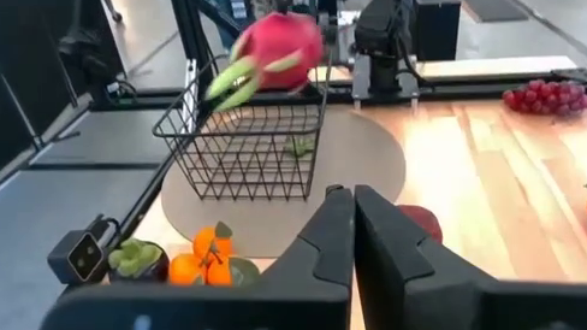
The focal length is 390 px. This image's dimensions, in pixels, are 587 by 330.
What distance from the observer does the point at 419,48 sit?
224.3 cm

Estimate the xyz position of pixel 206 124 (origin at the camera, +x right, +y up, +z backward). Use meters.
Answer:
(-0.169, 0.079, -0.762)

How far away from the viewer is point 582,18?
10.318 ft

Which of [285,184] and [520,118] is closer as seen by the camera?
[285,184]

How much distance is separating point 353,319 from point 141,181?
6.297 ft

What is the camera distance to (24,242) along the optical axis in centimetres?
181.3

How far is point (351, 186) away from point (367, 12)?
13.08 inches

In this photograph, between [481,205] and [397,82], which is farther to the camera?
[397,82]

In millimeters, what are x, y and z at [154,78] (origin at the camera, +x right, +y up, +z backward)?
(-1071, 665, -3010)

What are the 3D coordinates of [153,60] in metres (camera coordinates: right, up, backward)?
(-1.206, 0.898, -3.351)

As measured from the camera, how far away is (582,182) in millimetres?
508

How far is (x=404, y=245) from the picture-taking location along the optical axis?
0.074 m

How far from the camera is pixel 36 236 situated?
1842 millimetres

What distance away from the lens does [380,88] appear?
74.2cm

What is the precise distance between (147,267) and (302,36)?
0.984ft

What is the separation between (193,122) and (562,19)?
3.649m

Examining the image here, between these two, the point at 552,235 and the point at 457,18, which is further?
the point at 457,18

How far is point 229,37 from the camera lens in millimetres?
729

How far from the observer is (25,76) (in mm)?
2433

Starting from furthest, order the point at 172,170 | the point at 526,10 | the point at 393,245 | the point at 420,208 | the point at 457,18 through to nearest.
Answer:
the point at 526,10 → the point at 457,18 → the point at 172,170 → the point at 420,208 → the point at 393,245

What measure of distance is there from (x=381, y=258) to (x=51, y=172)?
2621 millimetres

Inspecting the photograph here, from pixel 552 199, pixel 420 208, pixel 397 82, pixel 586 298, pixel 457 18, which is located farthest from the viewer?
pixel 457 18

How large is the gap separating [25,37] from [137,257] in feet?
8.714
